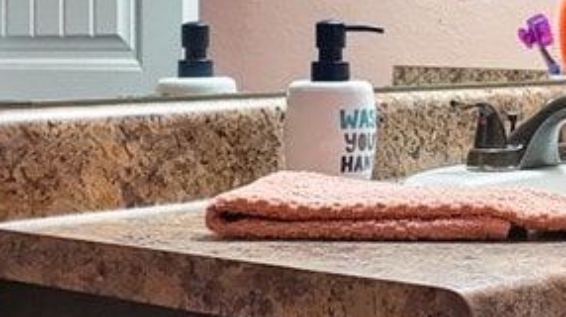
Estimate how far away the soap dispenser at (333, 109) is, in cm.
128.3
